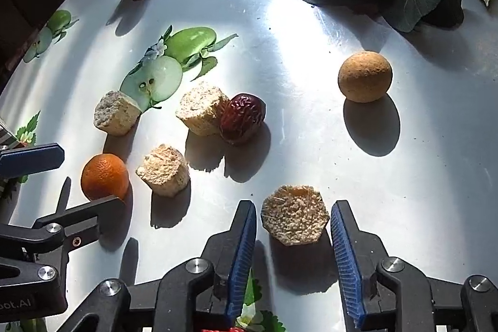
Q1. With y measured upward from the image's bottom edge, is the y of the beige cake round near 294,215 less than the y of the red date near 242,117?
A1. yes

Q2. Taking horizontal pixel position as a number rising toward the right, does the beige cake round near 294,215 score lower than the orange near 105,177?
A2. no

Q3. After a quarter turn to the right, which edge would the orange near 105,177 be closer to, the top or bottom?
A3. top

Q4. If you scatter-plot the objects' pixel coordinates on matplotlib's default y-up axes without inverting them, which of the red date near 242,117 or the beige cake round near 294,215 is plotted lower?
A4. the red date

